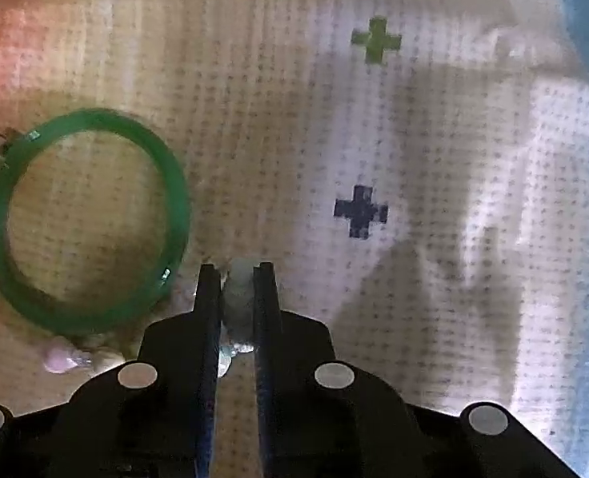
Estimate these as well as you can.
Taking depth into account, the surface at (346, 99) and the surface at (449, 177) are 40 millimetres apart.
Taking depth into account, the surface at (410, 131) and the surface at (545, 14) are 83 millimetres apart.
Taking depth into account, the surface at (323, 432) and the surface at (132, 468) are 31 millimetres apart.
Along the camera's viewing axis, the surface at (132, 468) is 68 millimetres out.
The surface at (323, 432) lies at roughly 76 millimetres from the camera.
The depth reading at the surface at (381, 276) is 141 millimetres.
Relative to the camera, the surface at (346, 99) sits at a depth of 150 millimetres.
